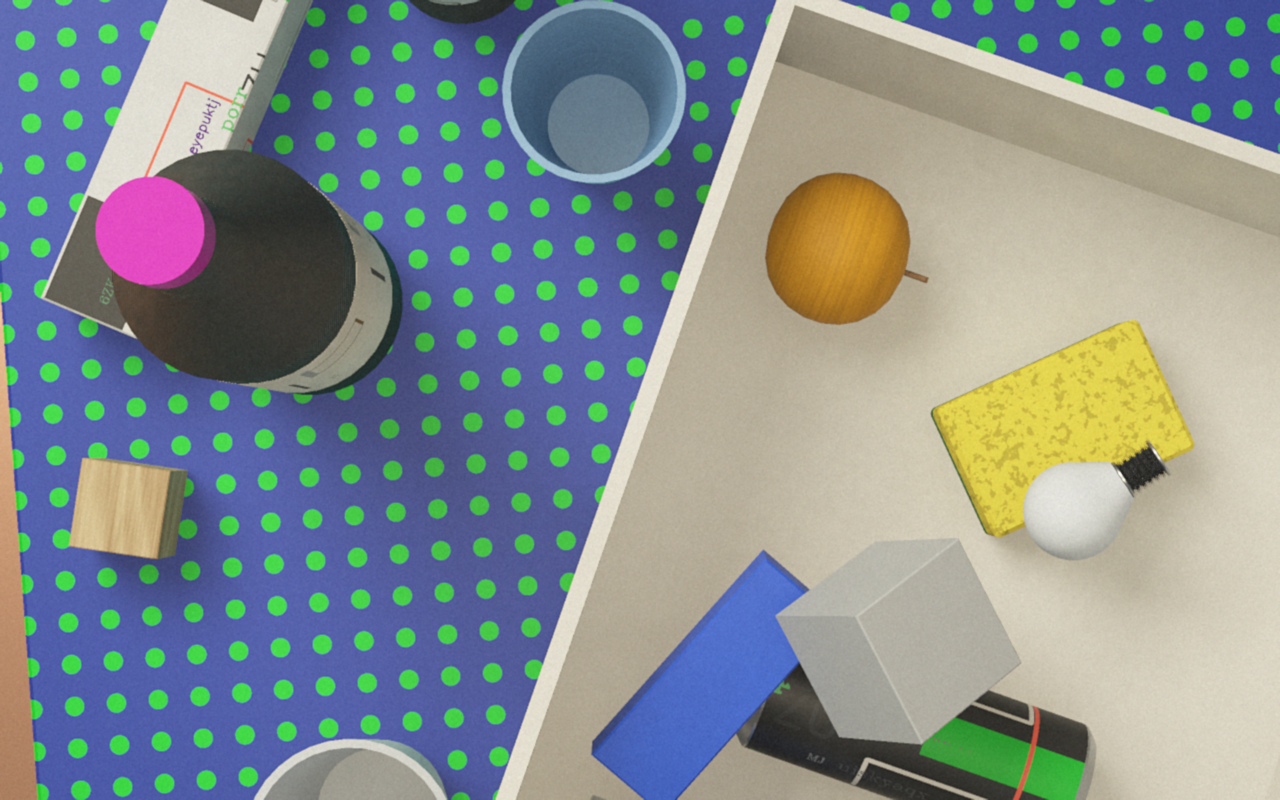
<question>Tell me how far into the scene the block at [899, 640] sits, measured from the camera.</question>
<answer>around 0.791 m</answer>
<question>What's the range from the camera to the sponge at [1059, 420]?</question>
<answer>around 0.892 m</answer>
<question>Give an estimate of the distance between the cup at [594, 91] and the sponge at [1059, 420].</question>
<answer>around 0.230 m</answer>
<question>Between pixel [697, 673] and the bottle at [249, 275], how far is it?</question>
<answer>around 0.252 m</answer>
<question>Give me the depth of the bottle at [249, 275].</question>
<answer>around 0.690 m</answer>
